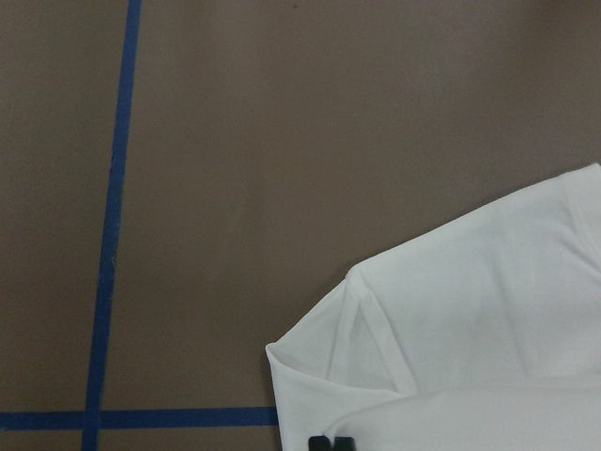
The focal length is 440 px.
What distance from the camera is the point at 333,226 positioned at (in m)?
0.283

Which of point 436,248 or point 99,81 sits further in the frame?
point 99,81

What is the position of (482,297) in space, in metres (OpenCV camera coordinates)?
(0.112, 0.043, 0.269)

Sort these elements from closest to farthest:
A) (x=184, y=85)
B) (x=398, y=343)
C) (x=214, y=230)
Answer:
(x=398, y=343)
(x=214, y=230)
(x=184, y=85)

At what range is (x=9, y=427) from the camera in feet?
0.820

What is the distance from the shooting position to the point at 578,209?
0.287 m

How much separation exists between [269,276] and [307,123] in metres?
0.109

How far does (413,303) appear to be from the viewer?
267 millimetres

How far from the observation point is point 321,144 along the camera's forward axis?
0.298m

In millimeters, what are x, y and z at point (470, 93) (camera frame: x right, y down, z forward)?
(120, -96, 310)

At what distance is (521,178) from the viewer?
0.961ft

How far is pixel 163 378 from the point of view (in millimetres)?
257

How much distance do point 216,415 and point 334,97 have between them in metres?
0.220

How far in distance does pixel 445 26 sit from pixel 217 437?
320mm

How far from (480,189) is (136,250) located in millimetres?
228

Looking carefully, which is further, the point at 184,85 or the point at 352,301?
the point at 184,85

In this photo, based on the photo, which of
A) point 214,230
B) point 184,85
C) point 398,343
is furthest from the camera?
point 184,85

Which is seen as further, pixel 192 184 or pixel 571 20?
pixel 571 20

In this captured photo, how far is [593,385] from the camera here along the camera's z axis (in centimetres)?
25.0

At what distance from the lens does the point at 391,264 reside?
0.274 m

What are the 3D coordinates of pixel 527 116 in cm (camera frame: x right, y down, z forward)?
(15.8, -7.8, 30.6)

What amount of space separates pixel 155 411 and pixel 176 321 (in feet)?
0.168

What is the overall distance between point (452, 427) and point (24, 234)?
28.4 centimetres
